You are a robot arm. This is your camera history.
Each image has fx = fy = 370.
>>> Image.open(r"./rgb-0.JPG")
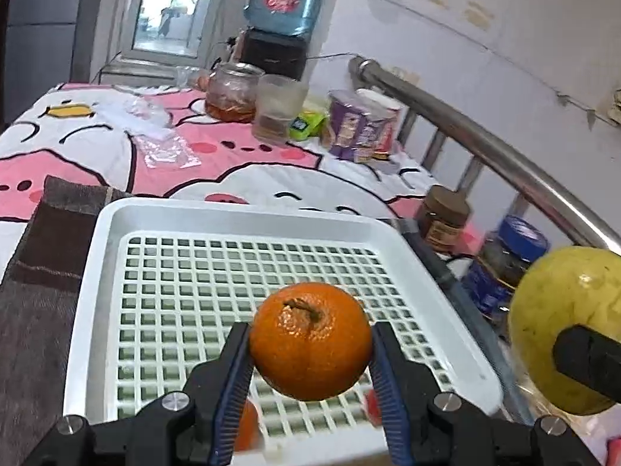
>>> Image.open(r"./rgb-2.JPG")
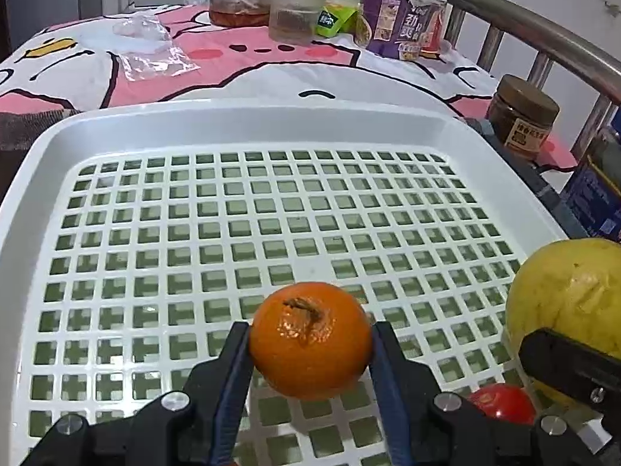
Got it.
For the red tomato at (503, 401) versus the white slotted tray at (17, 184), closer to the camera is the red tomato.
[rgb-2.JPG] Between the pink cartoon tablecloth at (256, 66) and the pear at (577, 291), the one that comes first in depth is the pear.
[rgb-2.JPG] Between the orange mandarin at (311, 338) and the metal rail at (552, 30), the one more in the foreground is the orange mandarin.
